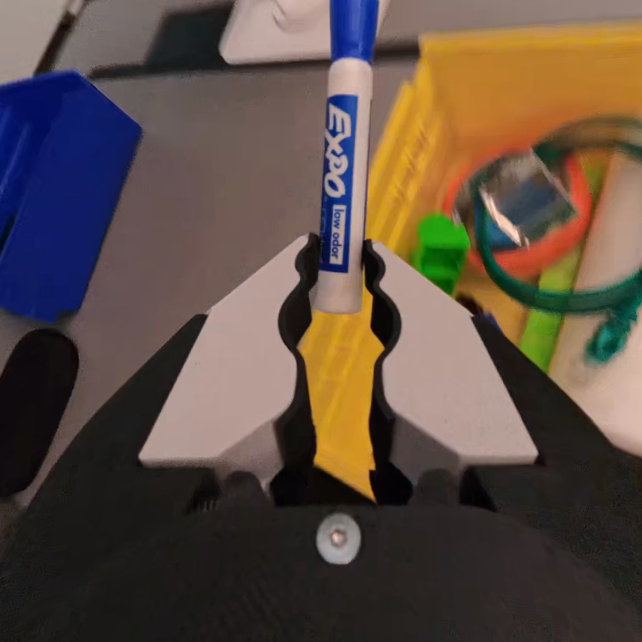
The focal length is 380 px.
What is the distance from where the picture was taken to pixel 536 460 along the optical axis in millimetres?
65

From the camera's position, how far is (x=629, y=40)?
173mm

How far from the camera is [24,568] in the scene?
58 millimetres

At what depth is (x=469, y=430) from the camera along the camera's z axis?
69mm

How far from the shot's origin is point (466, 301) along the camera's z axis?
27.9cm

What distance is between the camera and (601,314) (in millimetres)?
191

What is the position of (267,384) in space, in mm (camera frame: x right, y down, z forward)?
(-10, 12, 80)

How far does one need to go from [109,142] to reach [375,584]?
0.584 m

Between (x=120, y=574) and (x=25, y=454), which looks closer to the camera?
(x=120, y=574)

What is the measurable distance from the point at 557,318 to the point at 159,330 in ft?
1.271

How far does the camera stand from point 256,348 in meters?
0.088

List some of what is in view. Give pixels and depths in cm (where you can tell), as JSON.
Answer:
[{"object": "green cable", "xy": [630, 258]}, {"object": "blue bin", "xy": [30, 194], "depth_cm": 42.8}, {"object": "white dry-erase marker", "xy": [345, 169], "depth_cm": 13.3}]

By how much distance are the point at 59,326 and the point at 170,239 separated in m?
0.204

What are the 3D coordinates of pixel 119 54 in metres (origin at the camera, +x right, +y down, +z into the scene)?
(-0.328, -0.439, 0.597)

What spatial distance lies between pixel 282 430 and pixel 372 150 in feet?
1.115

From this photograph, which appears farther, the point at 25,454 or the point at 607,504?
the point at 25,454

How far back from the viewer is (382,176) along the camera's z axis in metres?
0.237
